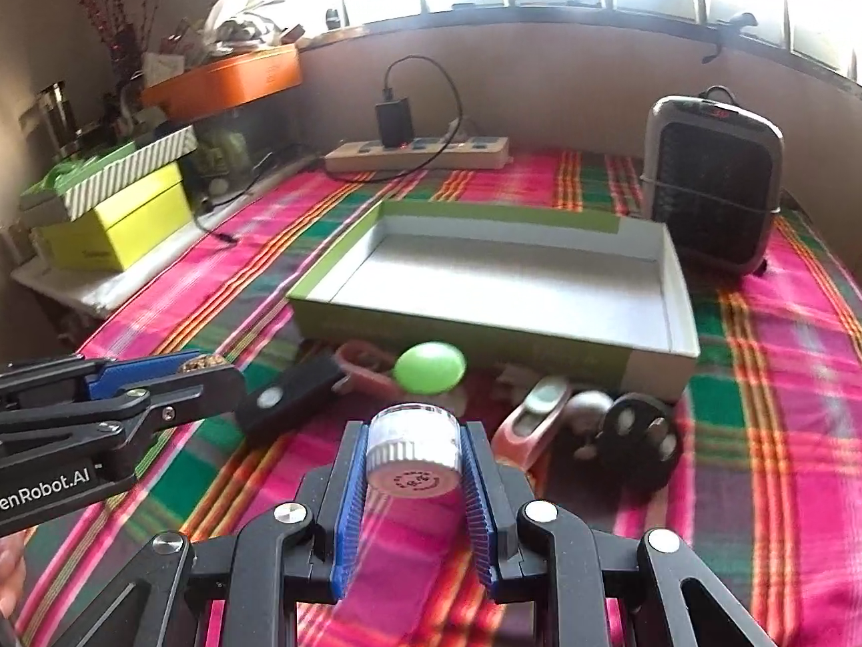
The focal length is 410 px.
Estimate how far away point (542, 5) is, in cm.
42.7
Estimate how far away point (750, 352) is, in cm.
20.0
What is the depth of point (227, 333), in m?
0.29
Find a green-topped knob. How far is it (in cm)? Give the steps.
Location: (432, 366)
Opposite edges: (393, 368), (466, 368)
Apparent size = 466 - 393 = 73 px
Real size: about 3.5 cm
Distance = focal length * real size / apparent size = 410 * 3.5 / 73 = 19.7 cm
